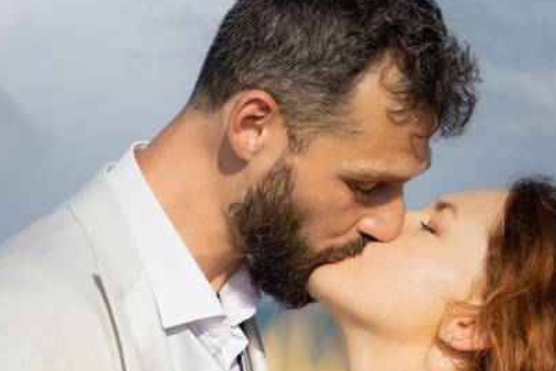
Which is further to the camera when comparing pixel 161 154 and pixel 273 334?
pixel 273 334

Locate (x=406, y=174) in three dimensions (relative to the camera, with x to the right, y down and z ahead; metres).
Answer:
(0.30, -0.03, 3.09)

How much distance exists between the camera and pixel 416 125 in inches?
122

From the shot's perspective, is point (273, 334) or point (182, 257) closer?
point (182, 257)

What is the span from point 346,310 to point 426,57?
610 mm

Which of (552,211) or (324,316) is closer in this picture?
(552,211)

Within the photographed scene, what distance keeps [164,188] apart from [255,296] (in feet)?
1.40

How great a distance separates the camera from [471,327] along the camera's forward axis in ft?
9.53

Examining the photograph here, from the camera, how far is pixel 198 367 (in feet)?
10.0

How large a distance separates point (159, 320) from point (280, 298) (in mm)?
632

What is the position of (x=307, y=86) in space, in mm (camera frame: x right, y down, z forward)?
(67, -221, 2979)

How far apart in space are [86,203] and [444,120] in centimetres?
93

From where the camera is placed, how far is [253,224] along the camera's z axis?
2970 mm

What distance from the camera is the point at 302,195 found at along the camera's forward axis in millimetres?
3010

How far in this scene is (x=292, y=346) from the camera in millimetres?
7676

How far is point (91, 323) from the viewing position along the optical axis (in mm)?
2494

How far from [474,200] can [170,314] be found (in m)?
0.75

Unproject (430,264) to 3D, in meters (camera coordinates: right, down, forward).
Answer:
(0.34, 0.18, 2.94)

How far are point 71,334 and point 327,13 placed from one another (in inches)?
40.0

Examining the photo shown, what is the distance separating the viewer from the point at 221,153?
9.74 feet

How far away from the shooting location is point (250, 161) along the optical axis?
295 centimetres
